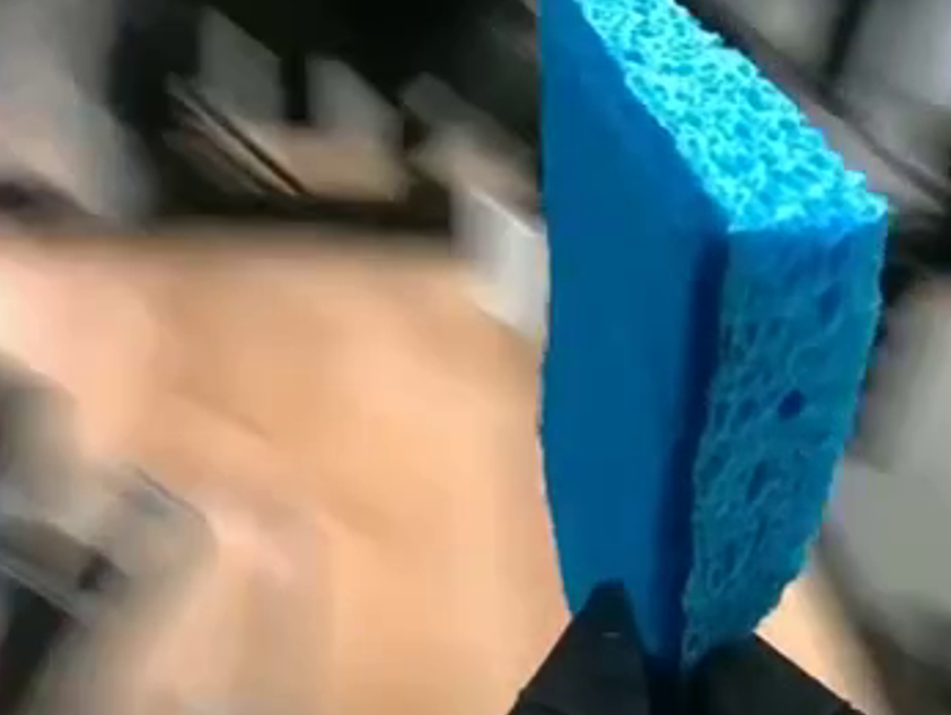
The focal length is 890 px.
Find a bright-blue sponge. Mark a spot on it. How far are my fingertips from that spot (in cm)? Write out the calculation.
Where the fingertips would meet: at (670, 629), depth ≈ 11.0 cm
Bright-blue sponge: at (718, 224), depth ≈ 6.5 cm
Ahead = object depth − fingertip depth = 6.5 − 11.0 = -4.5 cm
Right of the fingertips ≈ -0.1 cm
Down from the fingertips ≈ -3.7 cm
Straight-line distance = √(ahead² + right² + down²) = √((-4.5)² + (-0.1)² + (-3.7)²) = 5.8 cm
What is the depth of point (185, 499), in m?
0.461
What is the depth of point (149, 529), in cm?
44.2
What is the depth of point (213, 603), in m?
0.412
